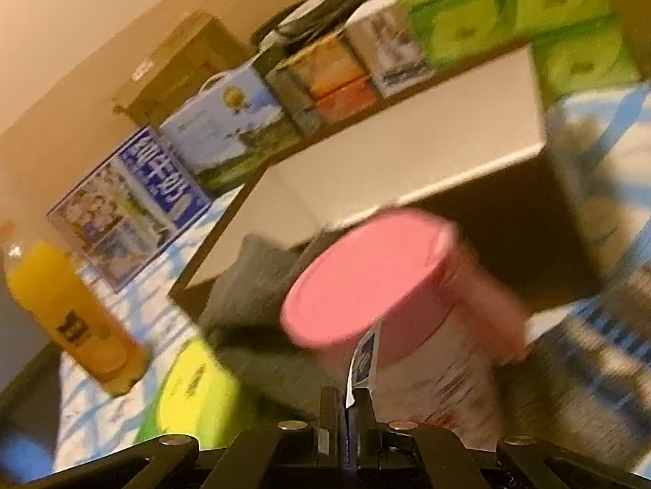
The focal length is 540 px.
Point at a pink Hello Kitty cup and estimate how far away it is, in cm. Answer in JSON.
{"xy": [401, 269], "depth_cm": 24.9}
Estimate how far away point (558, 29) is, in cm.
52.3
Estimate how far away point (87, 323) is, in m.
0.628
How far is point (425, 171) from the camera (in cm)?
58.1
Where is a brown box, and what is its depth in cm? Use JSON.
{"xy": [198, 49], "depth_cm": 153.8}
